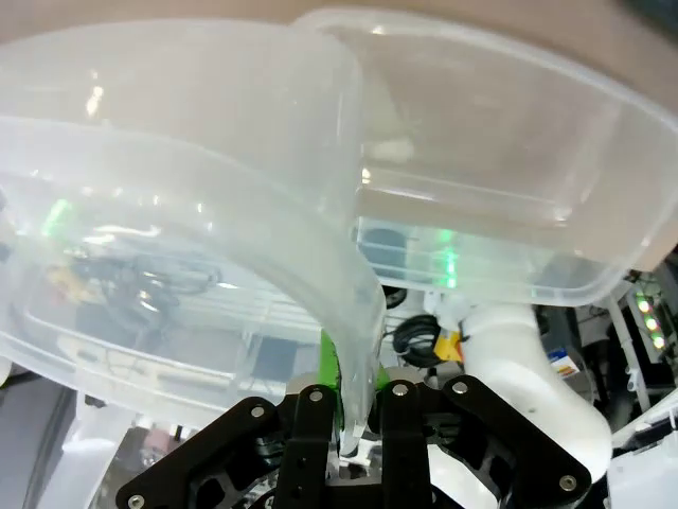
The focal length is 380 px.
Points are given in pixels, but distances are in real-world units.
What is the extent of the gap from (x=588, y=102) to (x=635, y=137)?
0.07m

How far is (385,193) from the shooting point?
1.234 ft

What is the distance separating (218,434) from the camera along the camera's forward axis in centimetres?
9.4

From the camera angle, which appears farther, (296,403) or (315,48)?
(315,48)

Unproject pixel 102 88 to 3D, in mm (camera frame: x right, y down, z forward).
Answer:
(-234, -171, 301)

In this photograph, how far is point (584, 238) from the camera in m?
0.39

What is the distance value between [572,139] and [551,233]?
121mm

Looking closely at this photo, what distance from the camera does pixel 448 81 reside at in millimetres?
285

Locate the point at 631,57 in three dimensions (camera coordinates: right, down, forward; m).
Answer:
(0.260, -0.181, 0.232)

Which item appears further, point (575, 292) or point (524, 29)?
point (575, 292)

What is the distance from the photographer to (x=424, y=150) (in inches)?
13.26

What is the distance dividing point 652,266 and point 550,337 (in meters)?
1.17

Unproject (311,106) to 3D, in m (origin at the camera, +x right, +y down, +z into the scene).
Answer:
(-0.021, -0.119, 0.277)

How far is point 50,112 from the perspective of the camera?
318mm

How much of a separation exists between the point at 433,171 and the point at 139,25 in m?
0.31

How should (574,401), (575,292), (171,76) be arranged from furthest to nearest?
(574,401) → (575,292) → (171,76)

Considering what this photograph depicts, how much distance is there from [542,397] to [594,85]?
337 mm

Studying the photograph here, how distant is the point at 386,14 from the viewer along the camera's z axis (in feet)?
0.82

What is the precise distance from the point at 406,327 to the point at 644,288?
1.45m

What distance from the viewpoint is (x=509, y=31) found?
24.5 cm

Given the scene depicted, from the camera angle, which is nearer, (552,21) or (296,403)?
(296,403)

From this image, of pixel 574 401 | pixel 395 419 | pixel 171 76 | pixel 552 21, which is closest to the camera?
pixel 395 419

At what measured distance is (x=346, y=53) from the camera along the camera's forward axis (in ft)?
0.89
